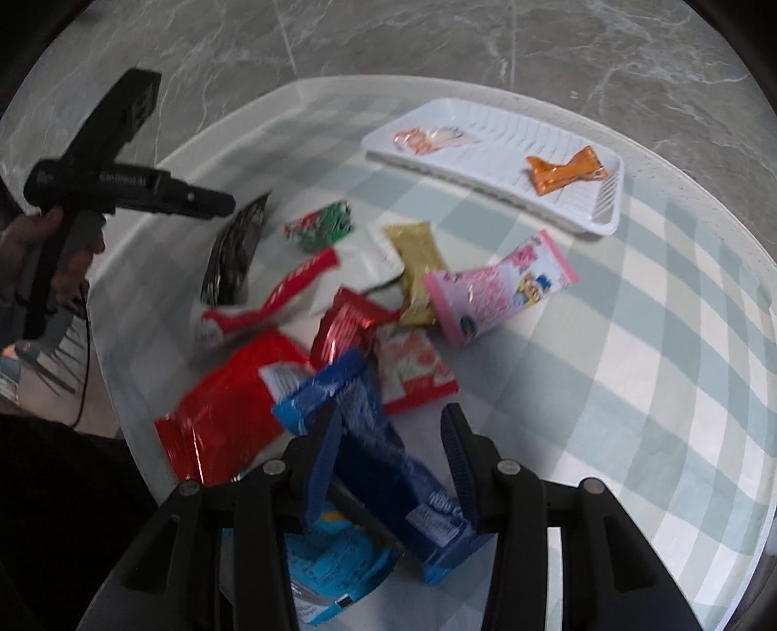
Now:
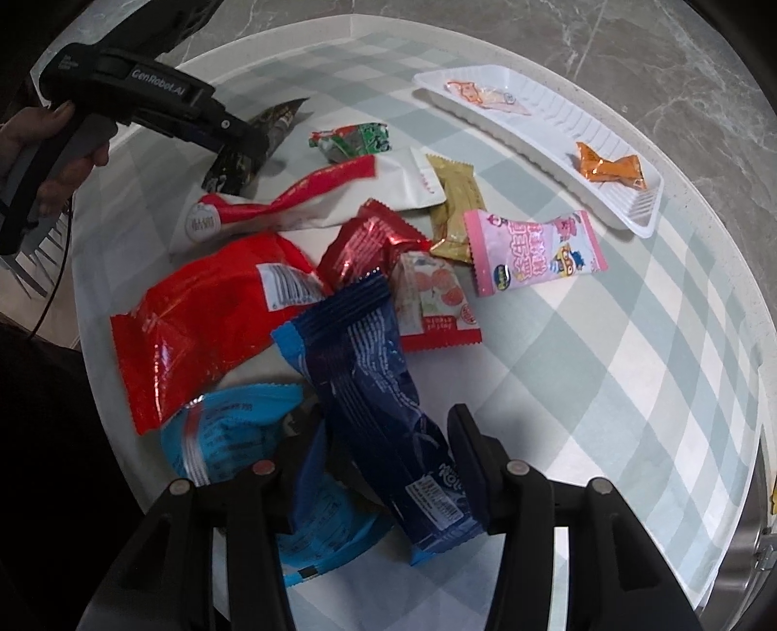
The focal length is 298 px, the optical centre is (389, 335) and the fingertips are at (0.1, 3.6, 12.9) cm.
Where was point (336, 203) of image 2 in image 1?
[314, 295]
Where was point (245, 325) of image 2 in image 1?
[263, 416]
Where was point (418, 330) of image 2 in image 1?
[400, 394]
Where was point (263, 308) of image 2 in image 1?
[272, 403]
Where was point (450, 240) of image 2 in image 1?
[416, 307]
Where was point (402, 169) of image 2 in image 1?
[360, 251]
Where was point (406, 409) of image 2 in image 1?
[395, 456]
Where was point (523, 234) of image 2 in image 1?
[479, 281]
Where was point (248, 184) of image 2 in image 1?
[239, 288]
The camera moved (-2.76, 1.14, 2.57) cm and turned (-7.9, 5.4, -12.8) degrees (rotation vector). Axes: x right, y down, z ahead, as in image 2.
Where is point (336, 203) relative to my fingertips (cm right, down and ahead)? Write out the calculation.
Same point in image 1: (314, 295)
Lens distortion: small
Corrected for the turn = (314, 295) rotated by (7.9, -5.4, 12.8) degrees = (297, 231)
Shift in x = 297 - 336 = -39 px
Pixels from centre = 297 - 389 = -92 px
Depth = (focal length * move right - pixels from centre * move ahead) / shift = (298 * (-2.76) - (-92) * 2.57) / (-39) = (-822.48 - (-236.44)) / (-39) = -586.04 / (-39) = 15.0 cm
Right of the camera: about -2.9 cm
Down from the camera: about -7.3 cm
From the fingertips = (right, down, depth) - fingertips = (-2.9, -7.3, 15.0) - (0.1, 3.6, 12.9) = (-3.0, -10.9, 2.1) cm
Between the fingers? no
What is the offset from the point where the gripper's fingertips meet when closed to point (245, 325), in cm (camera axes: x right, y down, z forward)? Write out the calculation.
Same point in image 1: (263, 416)
Lens distortion: too large to triangulate
Depth: about 12.2 cm
Right of the camera: about -6.4 cm
Down from the camera: about -0.4 cm
From the fingertips = (right, down, depth) - fingertips = (-6.4, -0.4, 12.2) - (0.1, 3.6, 12.9) = (-6.5, -4.0, -0.7) cm
Between the fingers? no
